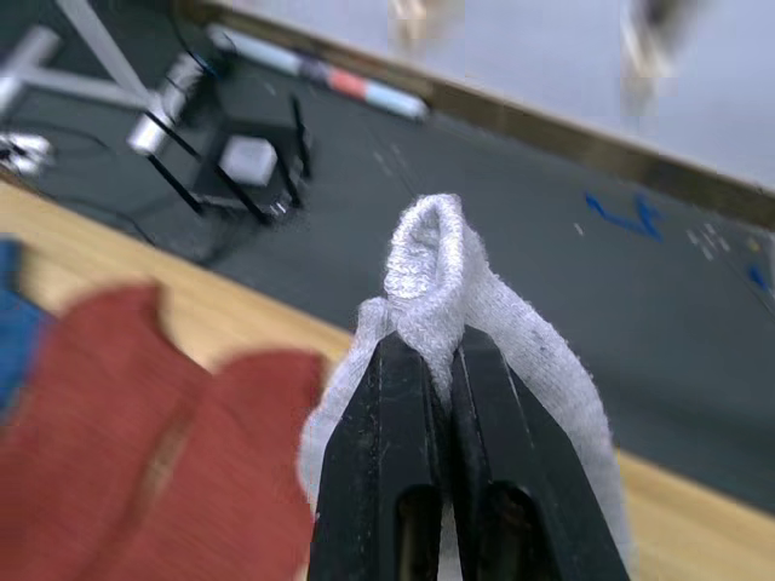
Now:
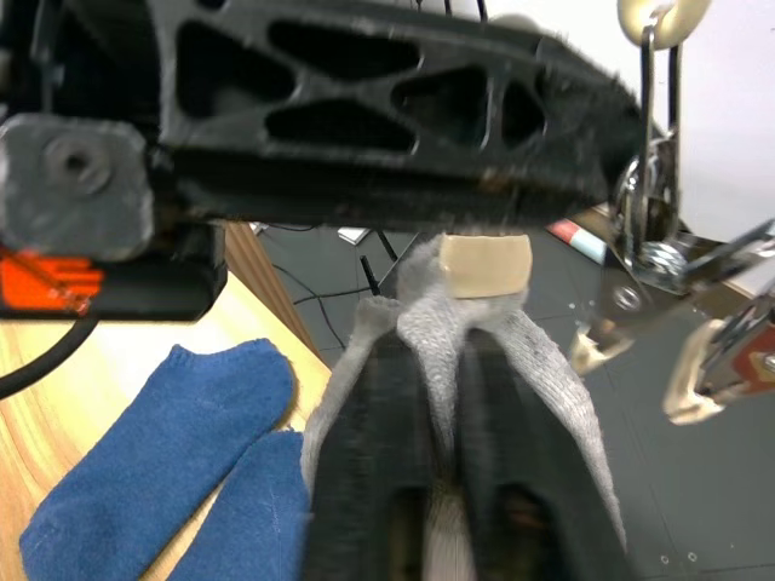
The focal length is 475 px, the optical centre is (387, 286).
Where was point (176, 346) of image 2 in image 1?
out of view
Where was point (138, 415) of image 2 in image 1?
out of view
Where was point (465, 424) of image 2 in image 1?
on the gripper
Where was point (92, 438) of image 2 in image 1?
out of view
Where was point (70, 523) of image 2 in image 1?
out of view
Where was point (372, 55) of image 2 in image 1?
out of view
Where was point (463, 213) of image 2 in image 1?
moved
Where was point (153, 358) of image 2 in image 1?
out of view
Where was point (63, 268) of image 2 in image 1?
out of view
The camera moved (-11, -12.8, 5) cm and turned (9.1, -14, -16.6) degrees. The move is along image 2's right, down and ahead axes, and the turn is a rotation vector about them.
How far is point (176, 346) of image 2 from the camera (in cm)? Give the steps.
Match in image 1: out of view, so can't triangulate
Depth ≈ 32.3 cm
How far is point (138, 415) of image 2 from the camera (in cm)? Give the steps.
Match in image 1: out of view, so can't triangulate
Depth ≈ 30.4 cm
